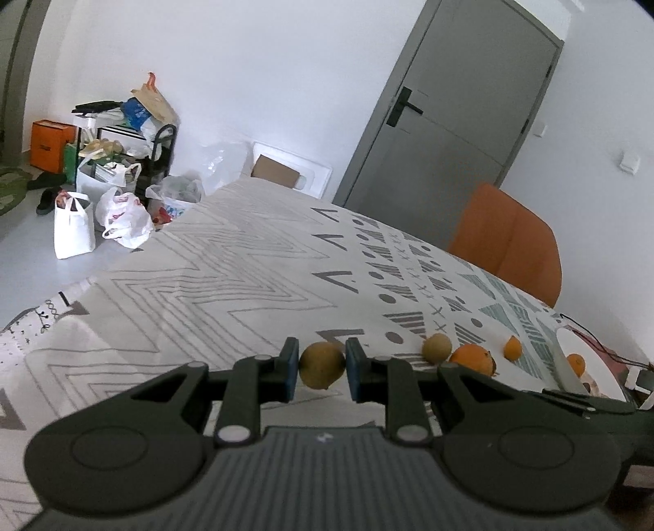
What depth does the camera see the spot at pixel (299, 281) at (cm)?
27.2
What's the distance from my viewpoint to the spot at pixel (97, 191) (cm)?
114.7
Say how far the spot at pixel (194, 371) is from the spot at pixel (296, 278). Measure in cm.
18.8
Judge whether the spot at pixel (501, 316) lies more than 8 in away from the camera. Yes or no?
Yes
